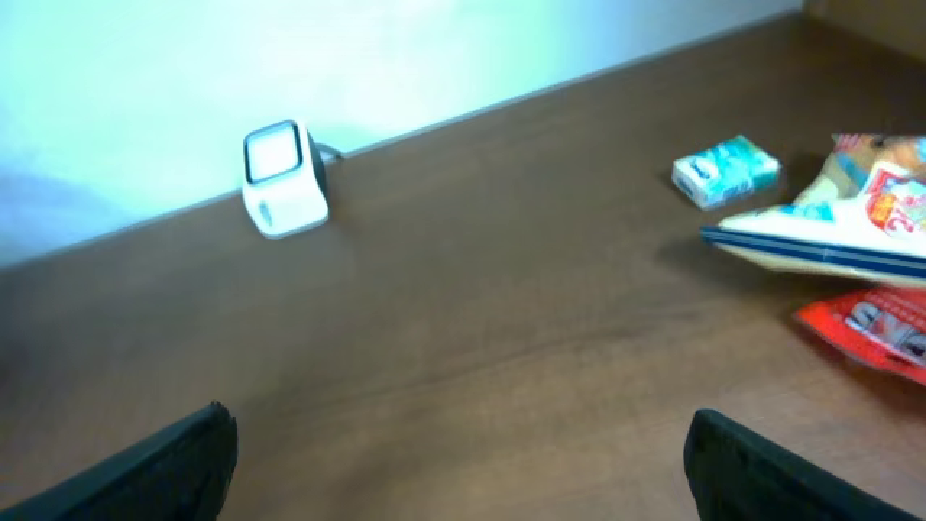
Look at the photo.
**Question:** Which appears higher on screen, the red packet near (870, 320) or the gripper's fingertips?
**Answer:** The red packet near (870, 320)

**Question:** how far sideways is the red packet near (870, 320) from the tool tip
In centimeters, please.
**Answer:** 27.2 cm to the right

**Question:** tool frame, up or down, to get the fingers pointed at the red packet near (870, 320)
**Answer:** Down

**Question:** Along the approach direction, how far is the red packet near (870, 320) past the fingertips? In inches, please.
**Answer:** Roughly 7.7 in

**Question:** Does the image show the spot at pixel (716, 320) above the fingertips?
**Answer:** Yes

